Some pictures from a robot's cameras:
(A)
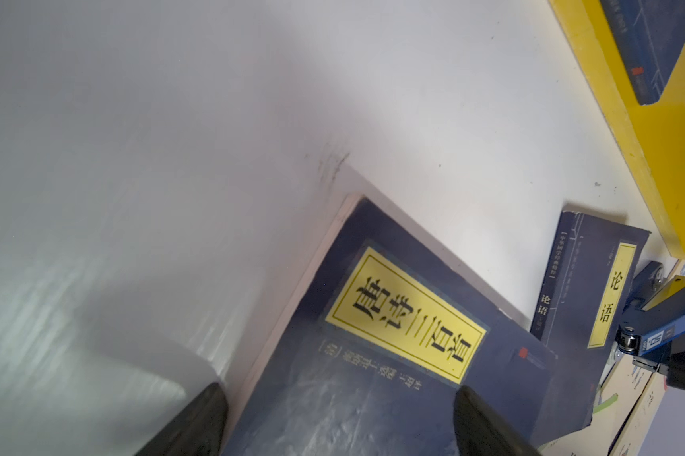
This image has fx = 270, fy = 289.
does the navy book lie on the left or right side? right
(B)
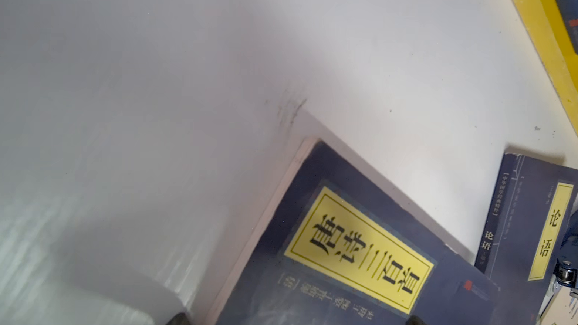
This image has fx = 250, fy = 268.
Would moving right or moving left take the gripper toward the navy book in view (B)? right
